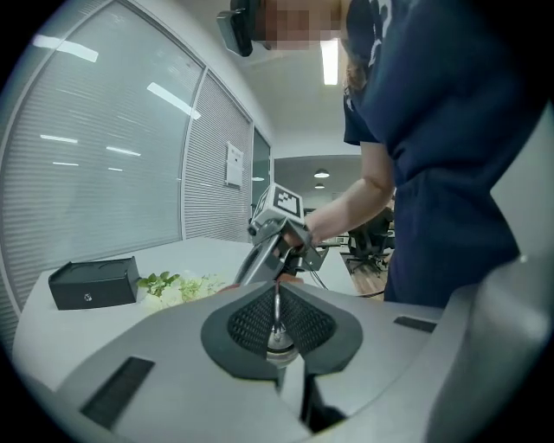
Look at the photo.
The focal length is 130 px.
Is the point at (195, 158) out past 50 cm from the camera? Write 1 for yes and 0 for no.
1

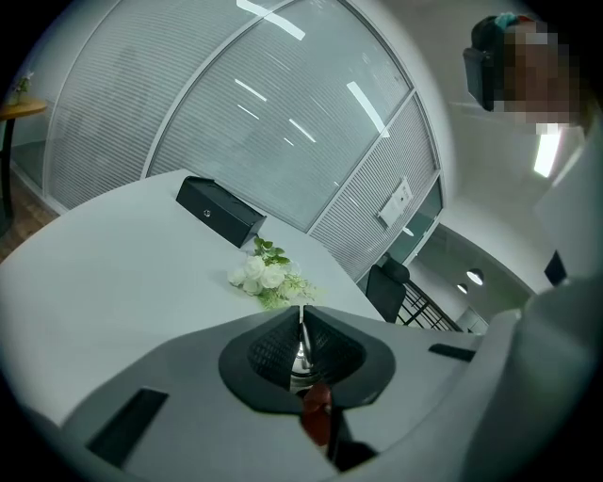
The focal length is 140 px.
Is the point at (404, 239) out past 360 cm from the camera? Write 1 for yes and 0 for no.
0

